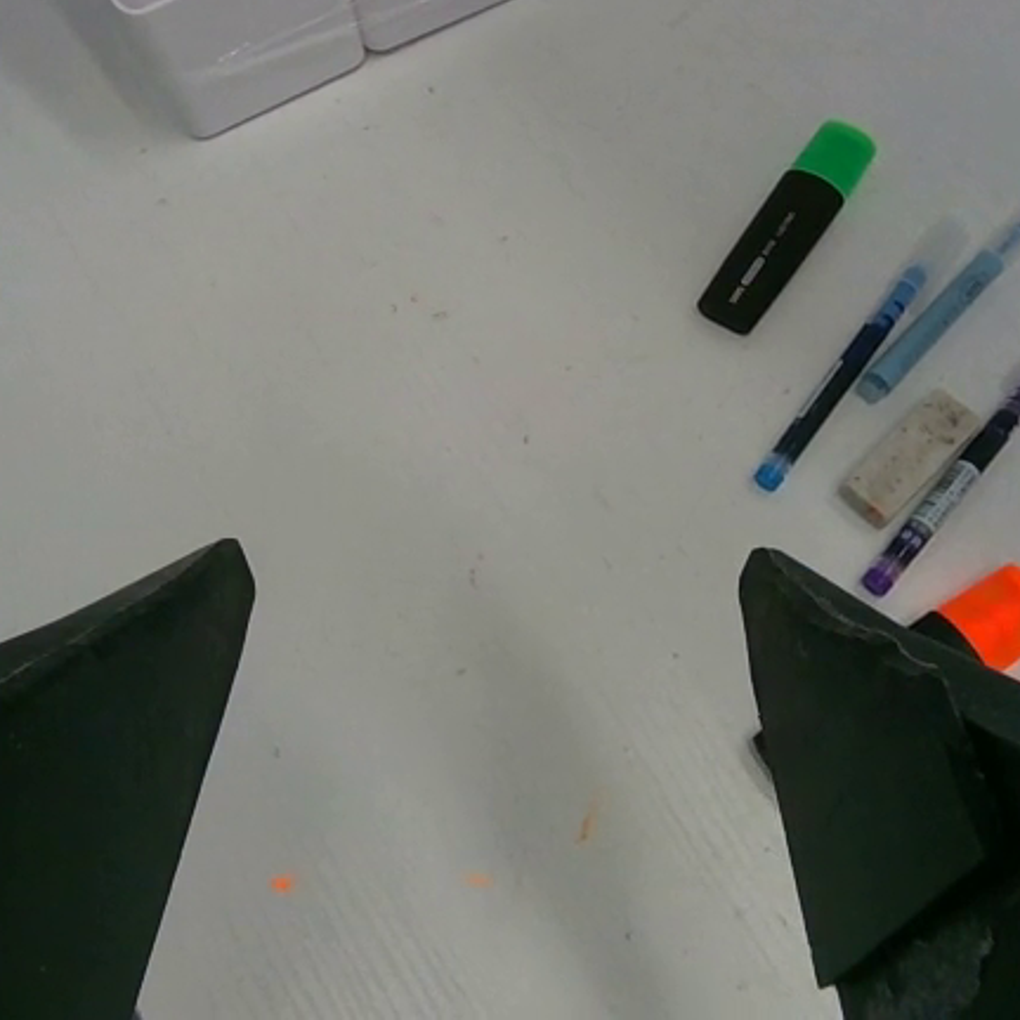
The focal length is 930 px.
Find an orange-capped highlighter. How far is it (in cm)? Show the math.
Pixel: (1002, 617)
Endpoints: (964, 588), (1014, 663)
Span in the image = sqrt((1014 - 964)^2 + (663 - 588)^2) = 90 px
Actual span ≈ 2.7 cm
Depth = focal length * actual span / span in the image = 930 * 2.7 / 90 = 27.9 cm
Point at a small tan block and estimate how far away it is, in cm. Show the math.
Pixel: (910, 456)
Endpoints: (886, 434), (931, 477)
Span in the image = sqrt((931 - 886)^2 + (477 - 434)^2) = 62 px
Actual span ≈ 2.1 cm
Depth = focal length * actual span / span in the image = 930 * 2.1 / 62 = 31.5 cm
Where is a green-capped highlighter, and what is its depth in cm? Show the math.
Pixel: (789, 230)
Endpoints: (761, 208), (813, 244)
Span in the image = sqrt((813 - 761)^2 + (244 - 208)^2) = 63 px
Actual span ≈ 2.5 cm
Depth = focal length * actual span / span in the image = 930 * 2.5 / 63 = 36.9 cm
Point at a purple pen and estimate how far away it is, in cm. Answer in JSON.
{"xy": [981, 456], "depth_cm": 32.4}
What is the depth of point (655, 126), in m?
0.410
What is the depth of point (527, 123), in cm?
41.6
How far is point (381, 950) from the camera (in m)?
0.276
